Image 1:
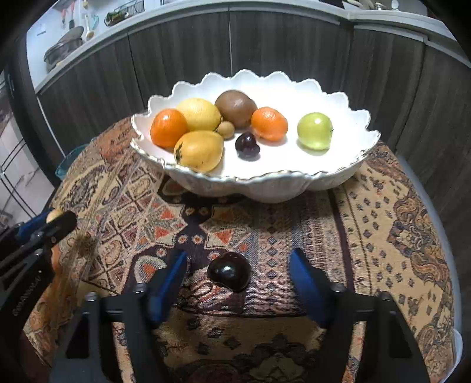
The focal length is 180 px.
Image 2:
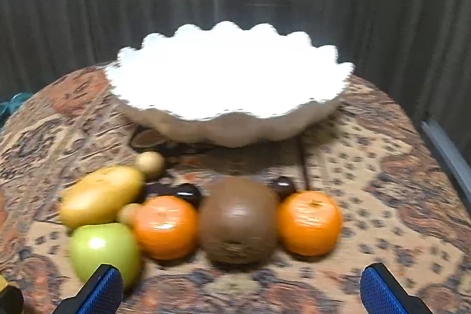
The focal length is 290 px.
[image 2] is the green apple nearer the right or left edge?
Left.
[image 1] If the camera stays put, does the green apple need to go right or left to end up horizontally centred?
Left.
